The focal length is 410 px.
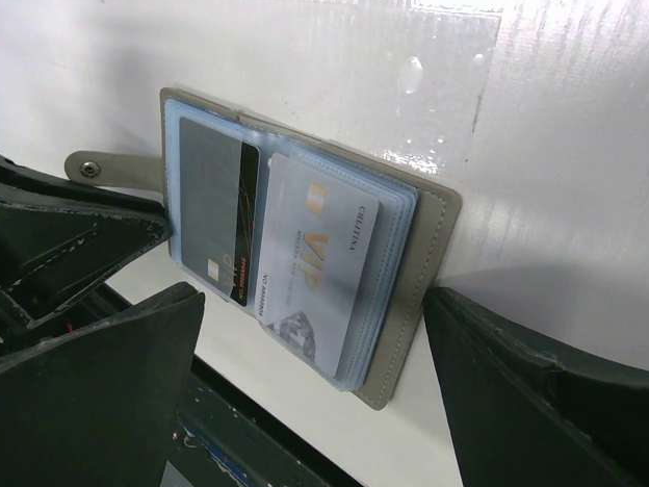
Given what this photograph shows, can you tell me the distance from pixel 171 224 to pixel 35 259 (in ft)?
0.212

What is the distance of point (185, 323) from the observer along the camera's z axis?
12.9 cm

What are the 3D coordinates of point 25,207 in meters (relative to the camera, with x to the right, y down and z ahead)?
(-0.131, -0.016, 0.171)

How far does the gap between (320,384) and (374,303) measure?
0.076 m

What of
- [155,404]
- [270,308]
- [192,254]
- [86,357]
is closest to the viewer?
[86,357]

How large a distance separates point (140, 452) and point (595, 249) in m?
0.134

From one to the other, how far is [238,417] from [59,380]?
0.224 m

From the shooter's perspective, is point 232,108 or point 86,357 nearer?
point 86,357

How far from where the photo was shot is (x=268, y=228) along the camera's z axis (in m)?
0.169

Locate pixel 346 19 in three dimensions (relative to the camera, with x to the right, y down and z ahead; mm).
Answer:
(8, -77, 135)

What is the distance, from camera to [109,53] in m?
0.220

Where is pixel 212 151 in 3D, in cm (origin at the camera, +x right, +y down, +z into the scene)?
(-4.9, -4.1, 17.7)

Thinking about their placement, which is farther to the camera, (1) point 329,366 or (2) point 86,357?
(1) point 329,366

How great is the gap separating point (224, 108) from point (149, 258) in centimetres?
14.4

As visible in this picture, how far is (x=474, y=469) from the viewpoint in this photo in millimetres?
101

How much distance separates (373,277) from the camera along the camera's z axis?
14.6cm

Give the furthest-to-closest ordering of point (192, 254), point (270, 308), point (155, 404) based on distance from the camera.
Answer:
point (192, 254)
point (270, 308)
point (155, 404)

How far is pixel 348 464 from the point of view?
213 millimetres

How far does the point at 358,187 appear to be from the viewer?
137 millimetres

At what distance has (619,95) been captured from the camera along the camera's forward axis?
10.0 centimetres

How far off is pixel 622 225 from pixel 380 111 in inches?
3.16

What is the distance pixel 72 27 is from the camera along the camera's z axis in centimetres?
23.5

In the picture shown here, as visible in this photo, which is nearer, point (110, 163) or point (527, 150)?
point (527, 150)
